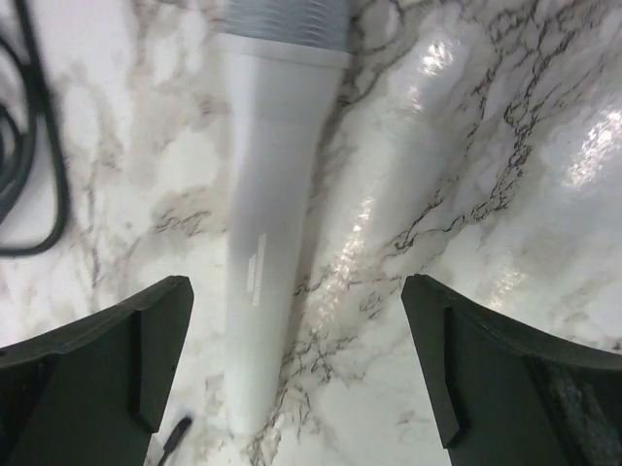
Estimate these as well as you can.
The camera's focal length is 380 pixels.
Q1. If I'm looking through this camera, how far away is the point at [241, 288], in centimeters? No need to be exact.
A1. 22

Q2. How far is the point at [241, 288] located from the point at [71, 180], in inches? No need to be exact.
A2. 5

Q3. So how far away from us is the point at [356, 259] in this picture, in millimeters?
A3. 190

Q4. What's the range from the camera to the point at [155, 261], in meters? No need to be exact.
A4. 0.23

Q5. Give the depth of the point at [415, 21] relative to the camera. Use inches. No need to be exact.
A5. 6

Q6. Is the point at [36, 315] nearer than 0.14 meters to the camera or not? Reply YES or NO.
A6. NO

